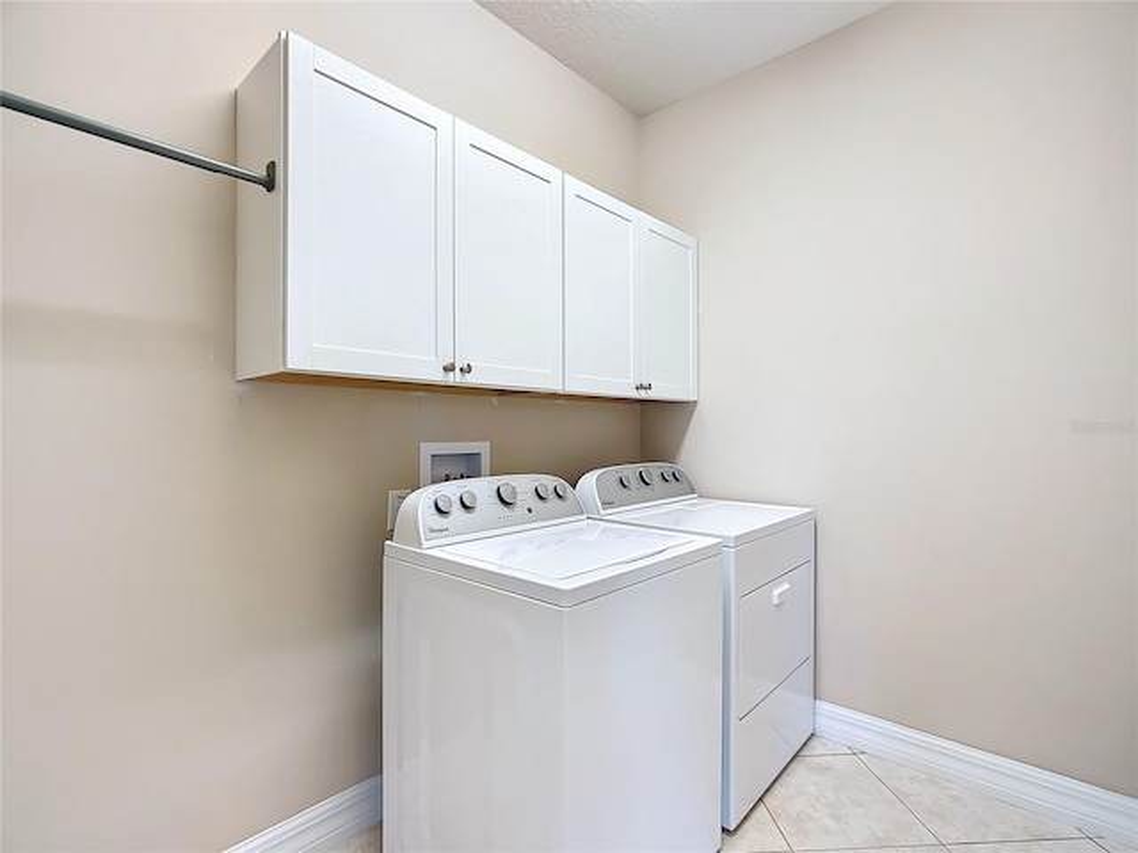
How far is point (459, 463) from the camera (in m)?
1.889
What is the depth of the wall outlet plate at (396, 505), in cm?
171.2
